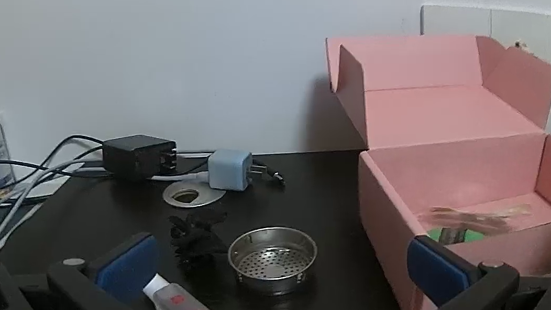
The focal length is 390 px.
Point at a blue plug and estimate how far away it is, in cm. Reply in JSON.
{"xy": [227, 169], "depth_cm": 33.9}
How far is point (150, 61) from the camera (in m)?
0.427
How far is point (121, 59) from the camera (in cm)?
42.5
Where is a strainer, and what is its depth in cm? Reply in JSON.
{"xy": [272, 258], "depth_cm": 25.3}
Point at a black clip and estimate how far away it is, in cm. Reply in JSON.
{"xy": [196, 236], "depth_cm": 23.7}
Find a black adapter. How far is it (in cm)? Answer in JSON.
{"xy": [138, 156], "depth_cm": 36.0}
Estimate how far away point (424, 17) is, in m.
0.398
